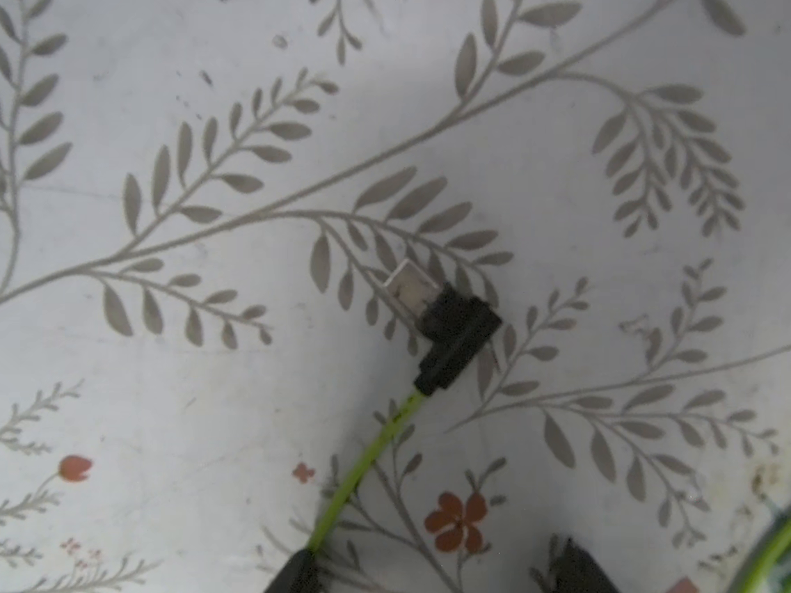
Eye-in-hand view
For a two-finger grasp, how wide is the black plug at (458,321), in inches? Best guess: 0.5in.
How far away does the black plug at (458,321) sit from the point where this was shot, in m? Around 0.089m.
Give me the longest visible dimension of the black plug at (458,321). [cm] 1.8cm.
